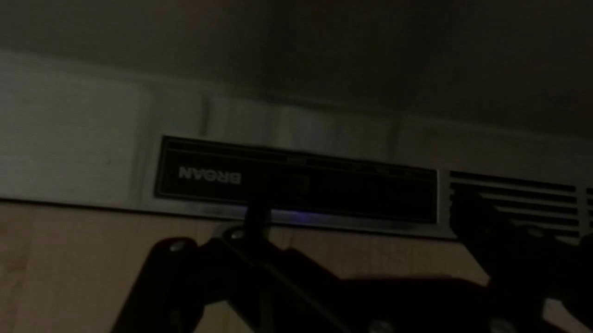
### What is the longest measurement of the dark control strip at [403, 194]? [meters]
0.144 meters

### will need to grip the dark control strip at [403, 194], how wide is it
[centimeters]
3.0 centimeters

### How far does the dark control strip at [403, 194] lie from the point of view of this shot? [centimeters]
18.1 centimeters

